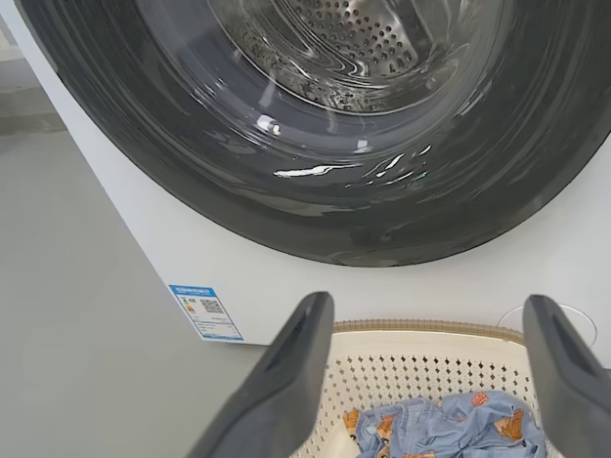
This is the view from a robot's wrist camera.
Query: Where along the depth axis is point (283, 91), counting from the camera (cm)? Tell me briefly.
Result: Depth: 45.3 centimetres.
Query: Is point (534, 28) further away from the camera than point (475, 355)?
Result: no
Query: Which is closer to where the photo was taken from, point (561, 55) or point (358, 351)? Answer in a sentence.
Result: Pretty sure it's point (561, 55).
Query: Please give distance of point (283, 91) from point (358, 351). Give it in cm. Tell me briefly.
Result: Best guess: 27.3 centimetres.
Query: Camera distance of point (582, 291) (cm)? Tell me briefly.
Result: 42.3 centimetres, roughly.
Query: How far off is point (569, 74) from whoever took this picture (cm)? Answer in a sentence.
Result: Its depth is about 27.7 centimetres.
Query: Point (534, 28) to point (582, 291), how far (cm)? Answer in a sentence.
Result: It's about 26.5 centimetres.
Query: How far apart are point (475, 355) and point (561, 55) in real space, point to point (cm)? Tell me briefly.
Result: Approximately 30.0 centimetres.
